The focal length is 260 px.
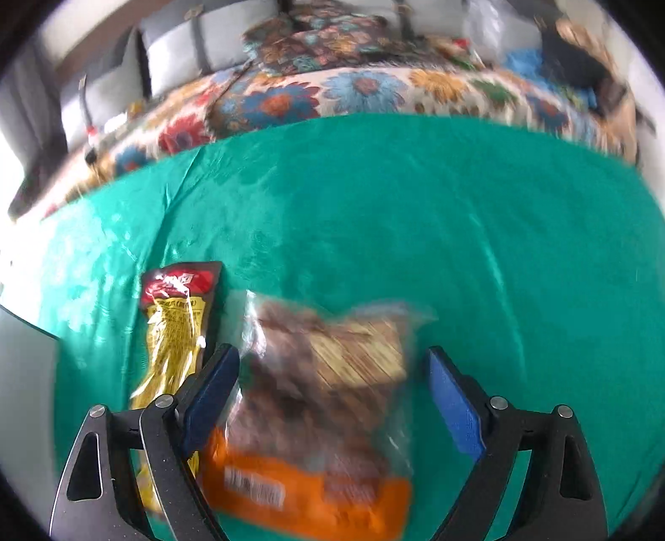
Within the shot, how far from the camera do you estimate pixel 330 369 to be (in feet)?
0.326

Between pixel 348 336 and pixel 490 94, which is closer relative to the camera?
pixel 348 336

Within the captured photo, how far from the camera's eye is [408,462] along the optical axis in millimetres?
93

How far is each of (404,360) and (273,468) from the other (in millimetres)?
75

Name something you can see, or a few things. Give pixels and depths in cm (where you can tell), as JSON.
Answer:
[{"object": "floral bedspread", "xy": [373, 94], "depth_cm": 41.8}, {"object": "orange-and-clear packet", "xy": [313, 420]}]

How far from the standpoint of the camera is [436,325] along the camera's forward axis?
125 millimetres

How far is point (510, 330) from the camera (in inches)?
4.61

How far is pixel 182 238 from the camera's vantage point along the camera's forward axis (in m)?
0.172

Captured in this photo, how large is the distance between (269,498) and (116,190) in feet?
1.165

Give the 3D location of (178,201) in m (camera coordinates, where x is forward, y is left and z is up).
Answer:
(0.195, 0.134, 0.061)

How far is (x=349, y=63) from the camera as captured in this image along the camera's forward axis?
476 millimetres

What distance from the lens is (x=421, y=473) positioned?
8.9 cm

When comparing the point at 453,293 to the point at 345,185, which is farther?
the point at 345,185

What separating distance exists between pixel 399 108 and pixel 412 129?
0.963 ft

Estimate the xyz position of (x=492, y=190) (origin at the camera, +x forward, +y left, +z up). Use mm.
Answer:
(165, -121, 61)

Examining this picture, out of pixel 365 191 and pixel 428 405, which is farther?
pixel 365 191

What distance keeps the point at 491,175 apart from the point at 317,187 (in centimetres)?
14.0

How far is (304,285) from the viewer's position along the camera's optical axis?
0.471ft
